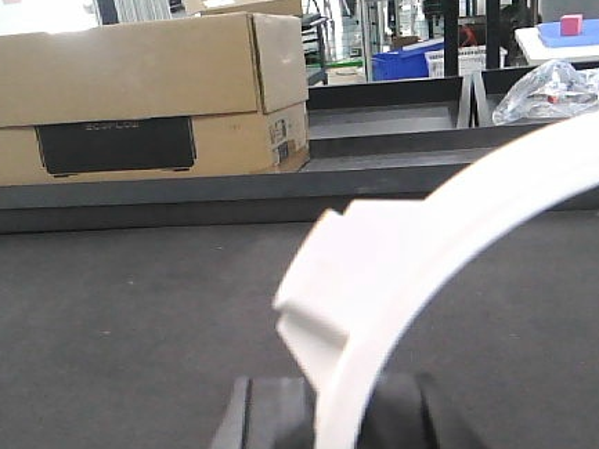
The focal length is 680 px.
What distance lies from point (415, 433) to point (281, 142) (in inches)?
37.01

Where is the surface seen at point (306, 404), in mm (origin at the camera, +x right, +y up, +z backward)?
(1, -26, -99)

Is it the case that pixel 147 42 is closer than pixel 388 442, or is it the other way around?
pixel 388 442

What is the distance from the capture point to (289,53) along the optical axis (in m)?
1.059

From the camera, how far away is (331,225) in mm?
106

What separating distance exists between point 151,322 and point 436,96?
1.165 m

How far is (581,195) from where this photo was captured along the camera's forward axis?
2.850 ft

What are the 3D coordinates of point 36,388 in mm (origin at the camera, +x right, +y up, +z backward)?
(-261, -164, -690)

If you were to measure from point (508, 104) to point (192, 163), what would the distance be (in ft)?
2.683

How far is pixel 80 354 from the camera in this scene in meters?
0.739

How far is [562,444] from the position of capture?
20.39 inches

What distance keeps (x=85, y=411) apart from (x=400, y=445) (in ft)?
2.004

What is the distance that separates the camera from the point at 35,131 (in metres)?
1.035

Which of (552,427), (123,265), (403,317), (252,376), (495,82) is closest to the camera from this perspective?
(403,317)

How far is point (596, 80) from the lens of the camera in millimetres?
1520

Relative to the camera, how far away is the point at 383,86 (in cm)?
175.5

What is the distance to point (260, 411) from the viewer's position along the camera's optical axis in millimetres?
99

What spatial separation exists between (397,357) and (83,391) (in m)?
0.307

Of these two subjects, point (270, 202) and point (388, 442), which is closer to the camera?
point (388, 442)

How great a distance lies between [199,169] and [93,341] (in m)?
0.331

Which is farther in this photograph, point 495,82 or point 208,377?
point 495,82

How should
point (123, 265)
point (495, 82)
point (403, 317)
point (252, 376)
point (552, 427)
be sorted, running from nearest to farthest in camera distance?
point (403, 317)
point (552, 427)
point (252, 376)
point (123, 265)
point (495, 82)

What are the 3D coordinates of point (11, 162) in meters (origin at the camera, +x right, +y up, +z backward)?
(-0.435, 0.094, -1.060)
